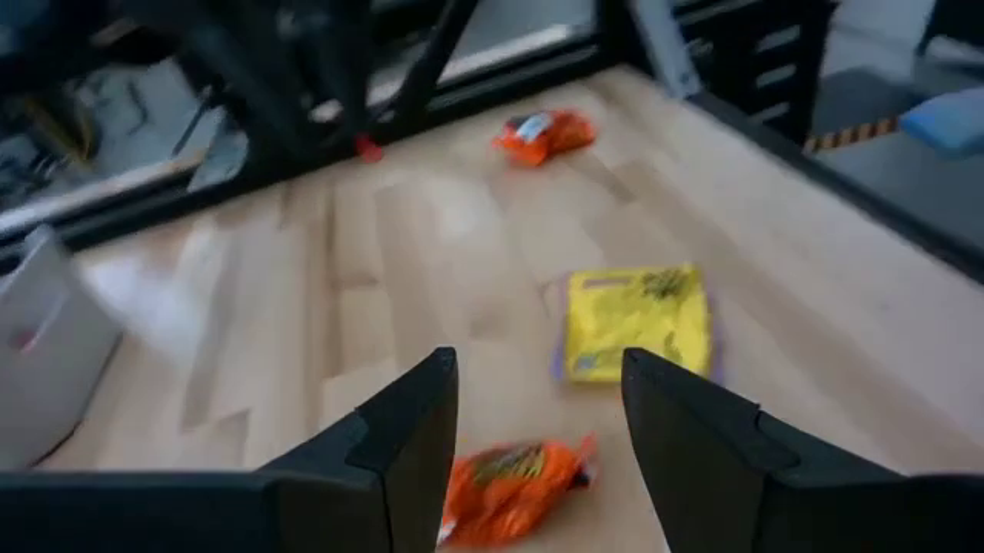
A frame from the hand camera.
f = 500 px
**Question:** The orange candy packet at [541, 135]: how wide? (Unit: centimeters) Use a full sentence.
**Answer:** The orange candy packet at [541, 135] is approximately 4 cm in width.

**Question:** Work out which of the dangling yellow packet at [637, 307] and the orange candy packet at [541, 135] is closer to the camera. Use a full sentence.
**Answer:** Comparing the dangling yellow packet at [637, 307] and the orange candy packet at [541, 135], the smaller distance from the camera belongs to the dangling yellow packet.

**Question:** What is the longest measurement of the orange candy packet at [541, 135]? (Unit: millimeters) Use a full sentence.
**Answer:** Lengthwise, the orange candy packet at [541, 135] comes in at around 72 mm.

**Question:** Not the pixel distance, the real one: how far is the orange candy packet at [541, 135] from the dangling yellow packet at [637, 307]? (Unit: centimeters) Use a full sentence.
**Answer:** Going straight from the orange candy packet at [541, 135] to the dangling yellow packet at [637, 307] covers 19 cm.

